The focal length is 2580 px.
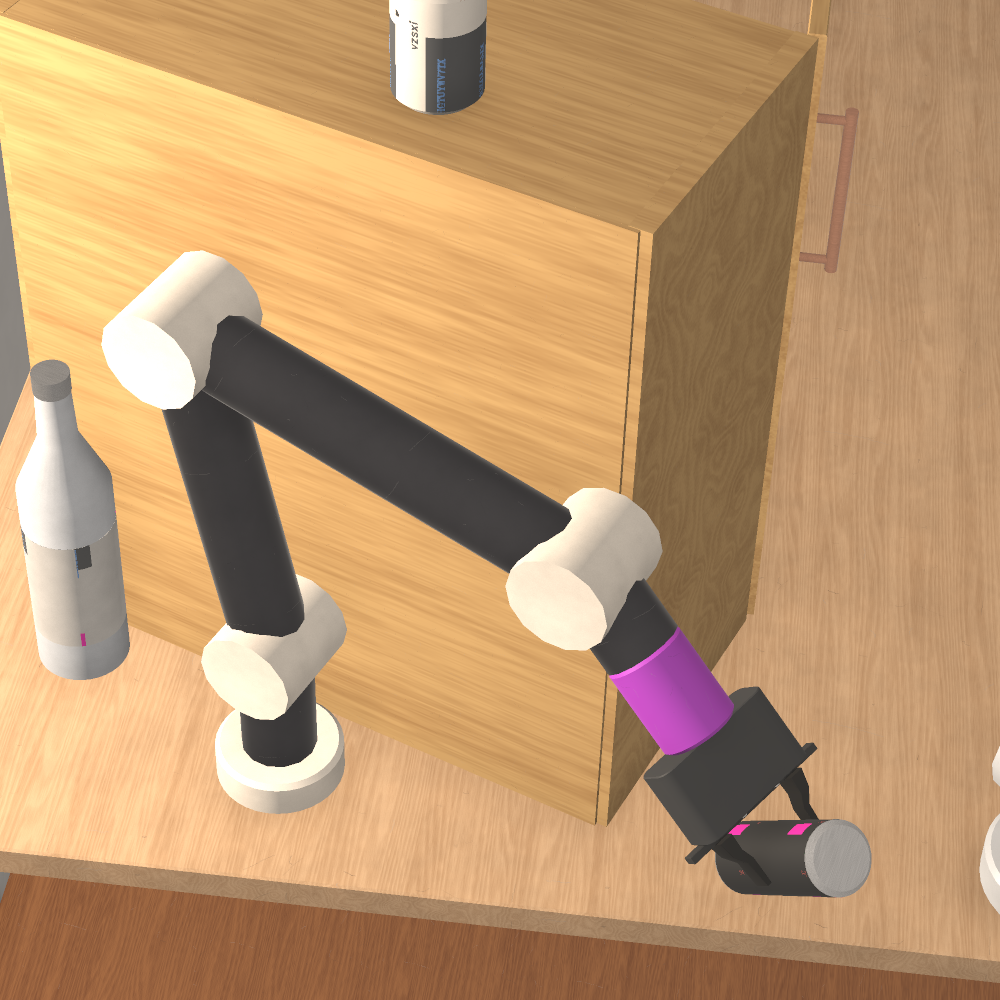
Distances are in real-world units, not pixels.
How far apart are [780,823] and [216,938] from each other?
4.434 ft

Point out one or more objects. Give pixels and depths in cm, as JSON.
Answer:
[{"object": "can", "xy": [800, 858], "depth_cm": 175.7}]

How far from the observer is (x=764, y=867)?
70.94 inches

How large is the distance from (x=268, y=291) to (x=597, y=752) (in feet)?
1.441

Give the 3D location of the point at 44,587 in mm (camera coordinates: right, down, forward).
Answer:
(-366, 70, 2069)

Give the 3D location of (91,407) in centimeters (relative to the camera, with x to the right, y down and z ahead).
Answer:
(-32.1, -7.3, 202.7)

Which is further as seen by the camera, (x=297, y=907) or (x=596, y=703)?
(x=297, y=907)

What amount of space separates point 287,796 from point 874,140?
1097 millimetres

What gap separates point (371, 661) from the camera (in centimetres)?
204.7

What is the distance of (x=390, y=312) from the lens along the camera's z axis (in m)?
1.794

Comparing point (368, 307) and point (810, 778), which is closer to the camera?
point (368, 307)

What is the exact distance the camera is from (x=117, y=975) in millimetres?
2981

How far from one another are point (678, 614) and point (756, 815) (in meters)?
0.178

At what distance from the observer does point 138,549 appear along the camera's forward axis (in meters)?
2.111

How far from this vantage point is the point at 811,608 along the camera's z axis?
221.6 centimetres

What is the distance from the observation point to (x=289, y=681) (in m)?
1.930

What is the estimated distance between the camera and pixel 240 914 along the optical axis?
305.0 centimetres

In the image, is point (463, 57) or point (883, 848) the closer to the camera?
point (463, 57)
